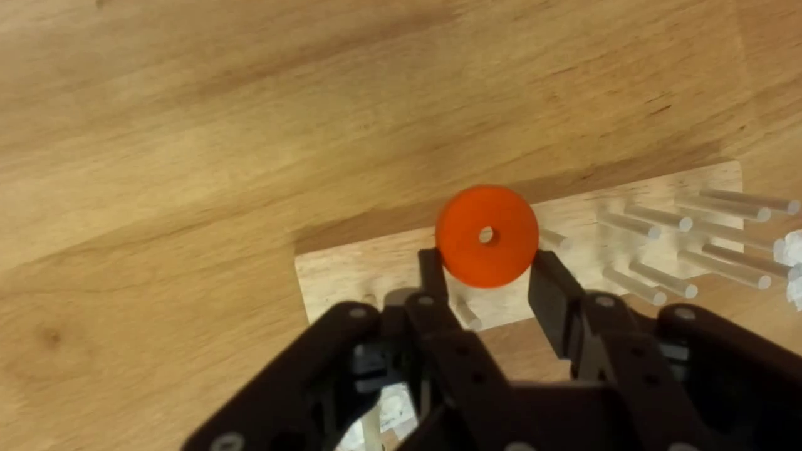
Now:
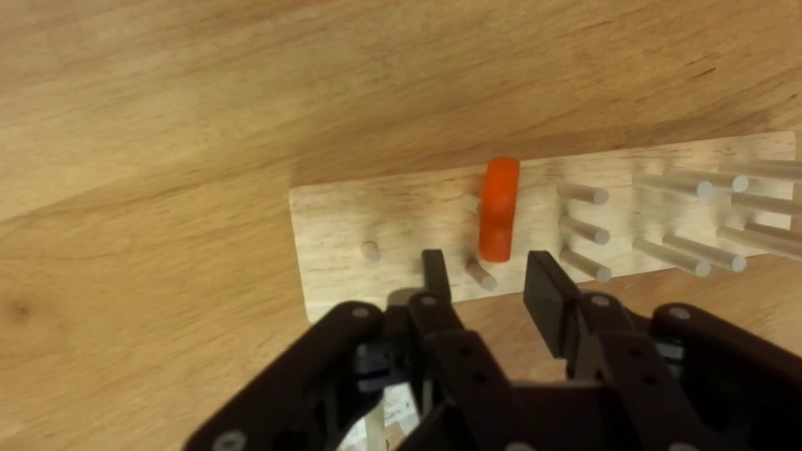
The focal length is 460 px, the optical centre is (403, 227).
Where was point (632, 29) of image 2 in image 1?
[595, 73]
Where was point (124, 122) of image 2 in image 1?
[144, 169]
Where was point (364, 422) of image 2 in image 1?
[362, 427]
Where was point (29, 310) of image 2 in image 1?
[60, 337]
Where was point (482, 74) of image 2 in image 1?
[462, 117]
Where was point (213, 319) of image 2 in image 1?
[225, 340]
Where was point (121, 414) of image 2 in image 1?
[143, 428]
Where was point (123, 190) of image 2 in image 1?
[143, 229]
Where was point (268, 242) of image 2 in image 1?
[273, 271]
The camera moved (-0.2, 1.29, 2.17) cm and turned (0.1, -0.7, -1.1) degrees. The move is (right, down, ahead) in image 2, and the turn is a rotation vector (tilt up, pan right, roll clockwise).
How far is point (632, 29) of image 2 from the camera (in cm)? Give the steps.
Same point in image 1: (595, 73)
Lens distortion: small
Corrected for the turn = (595, 73) rotated by (-0.1, 0.7, 1.1) degrees = (604, 77)
Disparity in y = 77 - 29 = 48 px
Pixels from centre = 77 - 227 = -150 px
Depth = (focal length · move down - pixels from centre · move ahead) / disparity = (460 · 1.29 - (-150) · 2.17) / 48 = (593.4 - (-325.5)) / 48 = 918.9 / 48 = 19.1 cm
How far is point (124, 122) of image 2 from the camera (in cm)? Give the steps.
Same point in image 1: (144, 169)
Lens distortion: small
Corrected for the turn = (144, 169) rotated by (-0.1, 0.7, 1.1) degrees = (153, 165)
Disparity in y = 165 - 122 = 43 px
Pixels from centre = 165 - 227 = -62 px
Depth = (focal length · move down - pixels from centre · move ahead) / disparity = (460 · 1.29 - (-62) · 2.17) / 43 = (593.4 - (-134.54)) / 43 = 727.94 / 43 = 16.9 cm
